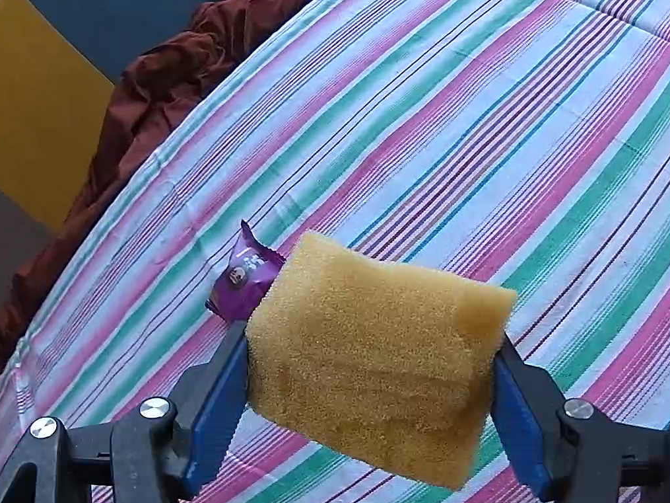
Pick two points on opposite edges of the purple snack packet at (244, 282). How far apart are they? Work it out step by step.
Physical span ≈ 4.9 cm
Edge pixels: (226, 322), (262, 244)
Span in the image = √((262 - 226)² + (322 - 244)²) = 86 px
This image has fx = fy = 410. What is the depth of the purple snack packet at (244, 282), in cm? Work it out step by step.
Distance = focal length × physical span / span in the image = 410 × 4.9 / 86 = 23.4 cm
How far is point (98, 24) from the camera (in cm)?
64.8
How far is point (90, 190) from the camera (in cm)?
52.4
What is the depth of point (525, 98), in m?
0.22
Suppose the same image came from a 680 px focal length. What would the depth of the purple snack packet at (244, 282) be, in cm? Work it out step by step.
Distance = focal length × physical span / span in the image = 680 × 4.9 / 86 = 38.7 cm
